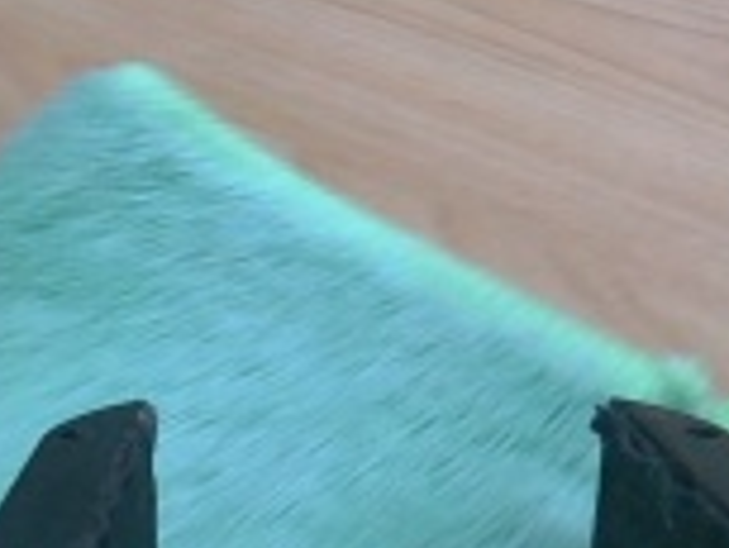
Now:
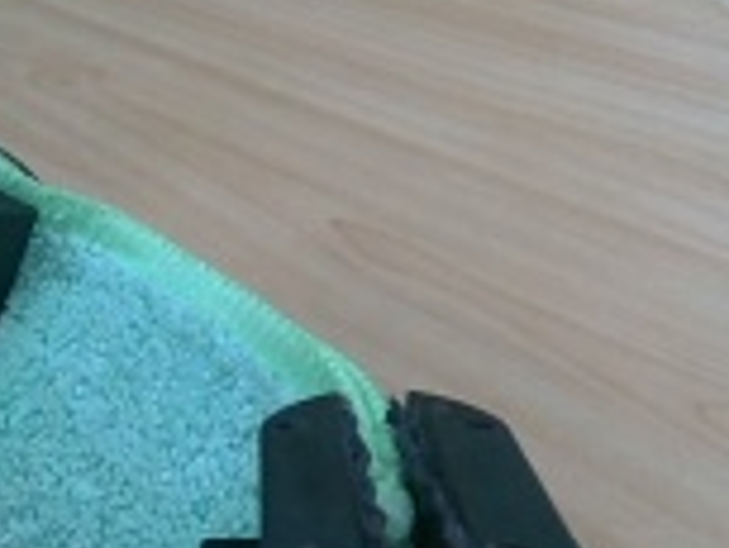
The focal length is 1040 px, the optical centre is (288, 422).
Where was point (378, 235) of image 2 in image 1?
out of view
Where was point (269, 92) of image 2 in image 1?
out of view
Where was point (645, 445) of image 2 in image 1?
[667, 132]
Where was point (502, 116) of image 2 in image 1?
out of view
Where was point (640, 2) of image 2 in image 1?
out of view
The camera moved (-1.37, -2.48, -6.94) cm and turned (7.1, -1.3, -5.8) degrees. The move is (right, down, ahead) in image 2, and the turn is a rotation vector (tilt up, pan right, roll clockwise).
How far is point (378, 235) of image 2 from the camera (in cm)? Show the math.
Same point in image 1: out of view, so can't triangulate
Depth ≈ 31.1 cm
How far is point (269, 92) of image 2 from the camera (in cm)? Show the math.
Same point in image 1: out of view, so can't triangulate
Depth ≈ 38.3 cm
